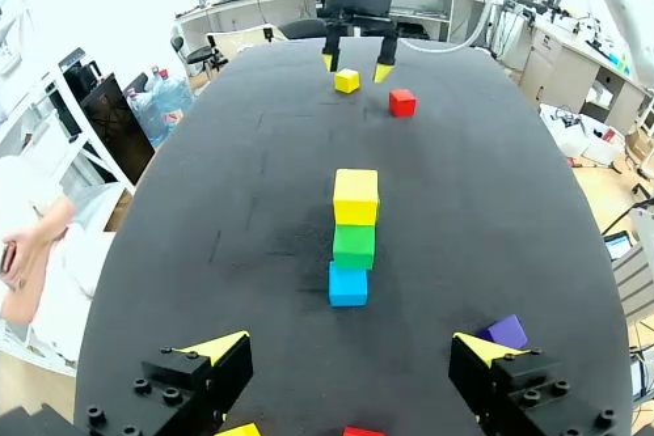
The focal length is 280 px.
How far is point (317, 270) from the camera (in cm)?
25.9
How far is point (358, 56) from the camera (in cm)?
51.3
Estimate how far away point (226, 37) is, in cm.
113.0
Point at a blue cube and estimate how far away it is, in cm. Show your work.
Position in the image: (346, 283)
Endpoints: (329, 284), (366, 284)
Apparent size = 366 − 329 = 37 px
Actual size ≈ 2.9 cm
Distance = focal length × actual size / apparent size = 280 × 2.9 / 37 = 21.9 cm
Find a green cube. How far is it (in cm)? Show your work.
Position in the image: (353, 240)
Endpoints: (353, 225), (353, 269)
Apparent size = 269 − 225 = 44 px
Actual size ≈ 3.4 cm
Distance = focal length × actual size / apparent size = 280 × 3.4 / 44 = 21.6 cm
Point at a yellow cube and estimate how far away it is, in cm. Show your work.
Position in the image: (355, 185)
Endpoints: (355, 169), (355, 224)
Apparent size = 224 − 169 = 55 px
Actual size ≈ 4.1 cm
Distance = focal length × actual size / apparent size = 280 × 4.1 / 55 = 20.9 cm
